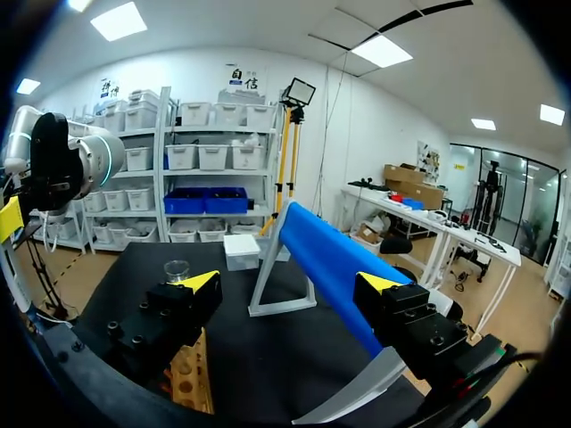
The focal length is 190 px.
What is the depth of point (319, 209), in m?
2.747
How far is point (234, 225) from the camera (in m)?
2.166
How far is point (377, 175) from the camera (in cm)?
302.7
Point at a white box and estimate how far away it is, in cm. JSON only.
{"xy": [241, 247], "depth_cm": 56.3}
